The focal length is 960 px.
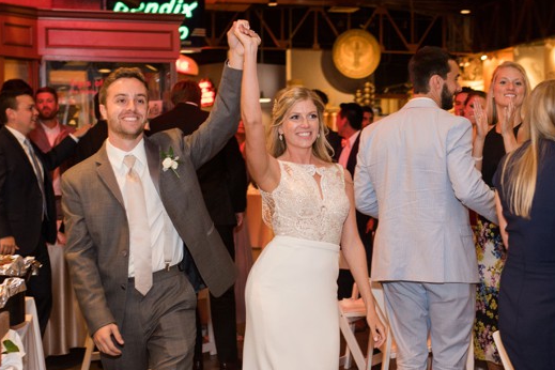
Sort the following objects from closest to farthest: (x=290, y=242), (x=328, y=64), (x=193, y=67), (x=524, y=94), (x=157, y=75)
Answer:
1. (x=290, y=242)
2. (x=524, y=94)
3. (x=157, y=75)
4. (x=193, y=67)
5. (x=328, y=64)

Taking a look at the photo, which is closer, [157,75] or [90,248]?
[90,248]

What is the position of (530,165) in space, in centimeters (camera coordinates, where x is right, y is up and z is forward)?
(96, 8, 358)

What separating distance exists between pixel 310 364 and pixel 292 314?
0.66 ft

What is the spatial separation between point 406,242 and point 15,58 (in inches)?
203

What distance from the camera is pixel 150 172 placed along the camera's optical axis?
3492mm

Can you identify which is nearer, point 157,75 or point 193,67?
point 157,75

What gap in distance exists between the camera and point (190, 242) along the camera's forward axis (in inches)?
138

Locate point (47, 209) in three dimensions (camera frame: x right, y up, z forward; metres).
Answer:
(-1.37, -0.15, 5.84)

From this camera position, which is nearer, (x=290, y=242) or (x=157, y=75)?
(x=290, y=242)

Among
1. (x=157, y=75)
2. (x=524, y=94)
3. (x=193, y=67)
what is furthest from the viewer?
(x=193, y=67)

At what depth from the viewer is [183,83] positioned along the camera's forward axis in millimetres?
6154

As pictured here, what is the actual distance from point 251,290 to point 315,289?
25 centimetres

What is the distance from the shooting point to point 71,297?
6672 mm

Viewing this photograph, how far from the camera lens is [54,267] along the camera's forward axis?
6574 mm

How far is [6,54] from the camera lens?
322 inches

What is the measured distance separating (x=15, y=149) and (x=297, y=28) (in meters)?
14.9

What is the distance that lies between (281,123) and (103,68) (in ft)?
17.3

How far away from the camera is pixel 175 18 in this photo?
889 centimetres

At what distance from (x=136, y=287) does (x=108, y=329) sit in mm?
189

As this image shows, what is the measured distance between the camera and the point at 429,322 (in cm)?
432

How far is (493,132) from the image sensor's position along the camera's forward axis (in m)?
5.00

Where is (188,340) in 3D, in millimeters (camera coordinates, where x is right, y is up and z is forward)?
(-324, -571, 3527)
